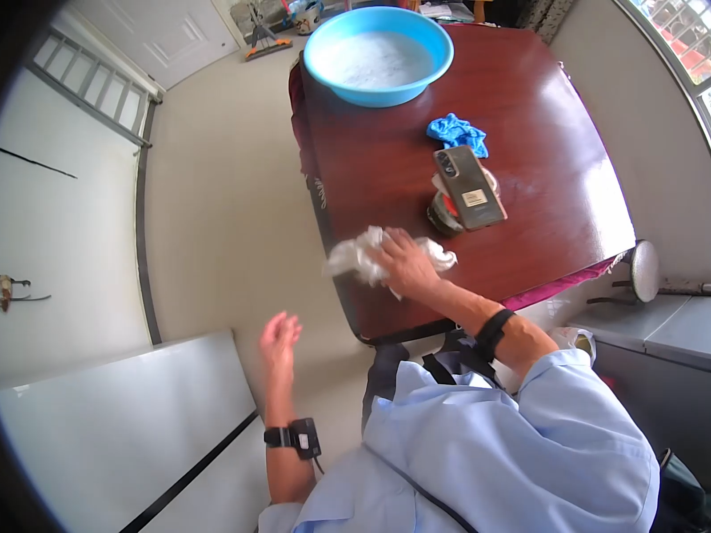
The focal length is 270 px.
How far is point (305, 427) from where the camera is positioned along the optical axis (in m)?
0.374

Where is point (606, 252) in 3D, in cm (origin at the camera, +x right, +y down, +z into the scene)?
(68.5, -4.0, 51.1)

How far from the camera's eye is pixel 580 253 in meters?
0.512

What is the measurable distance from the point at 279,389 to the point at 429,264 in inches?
14.29

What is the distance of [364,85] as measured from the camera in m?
0.544

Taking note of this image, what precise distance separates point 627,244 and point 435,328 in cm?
64.6

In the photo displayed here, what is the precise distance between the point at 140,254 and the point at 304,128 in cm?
156.5

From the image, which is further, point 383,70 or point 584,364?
point 383,70

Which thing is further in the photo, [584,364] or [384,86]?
[384,86]

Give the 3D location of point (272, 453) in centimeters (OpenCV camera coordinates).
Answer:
(-14.8, 30.8, 35.9)

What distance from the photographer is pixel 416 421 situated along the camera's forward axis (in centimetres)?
30.4

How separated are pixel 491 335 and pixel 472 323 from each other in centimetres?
4.2

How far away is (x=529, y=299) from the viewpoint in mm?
548

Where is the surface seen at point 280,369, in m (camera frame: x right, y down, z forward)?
(-0.132, 0.175, 0.434)

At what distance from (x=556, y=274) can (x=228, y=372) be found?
139.8 centimetres

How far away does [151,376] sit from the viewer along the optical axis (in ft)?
2.749

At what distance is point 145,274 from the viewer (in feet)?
4.621

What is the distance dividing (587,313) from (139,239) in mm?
2764

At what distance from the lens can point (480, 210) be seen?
1.292 ft

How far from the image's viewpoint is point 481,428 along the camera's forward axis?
0.212 m
